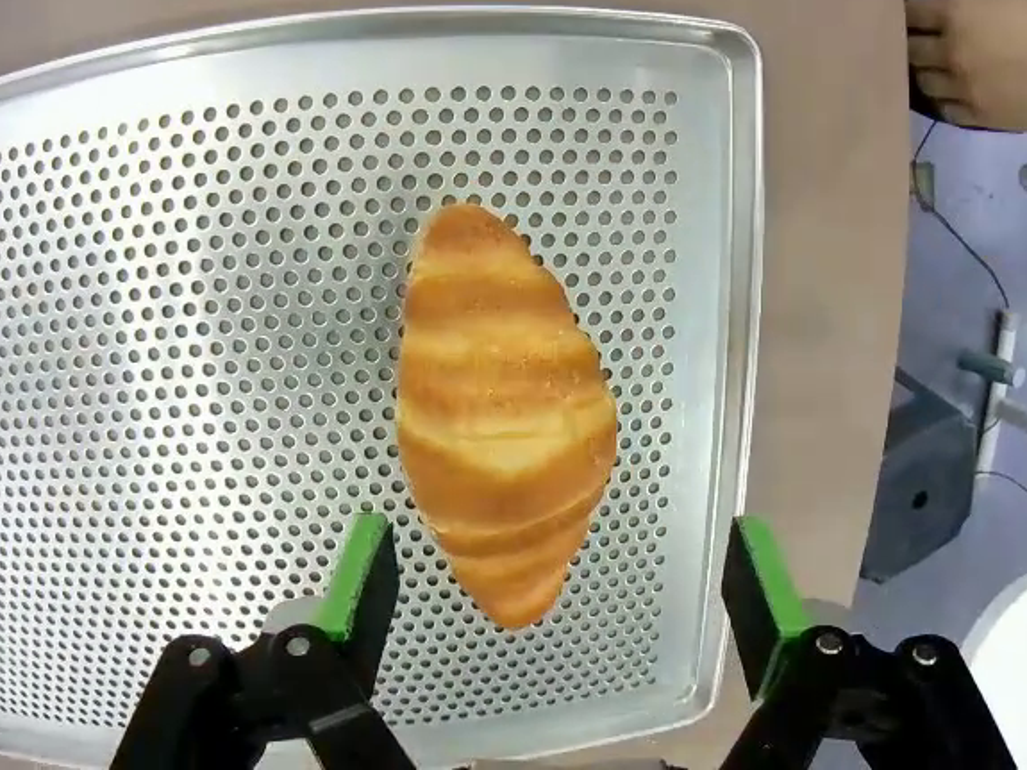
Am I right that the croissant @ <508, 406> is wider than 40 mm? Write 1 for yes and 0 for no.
1
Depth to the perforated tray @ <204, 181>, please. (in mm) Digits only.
183
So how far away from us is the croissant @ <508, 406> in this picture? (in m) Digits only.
0.176
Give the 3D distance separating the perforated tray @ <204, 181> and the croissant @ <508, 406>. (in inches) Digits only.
4.9
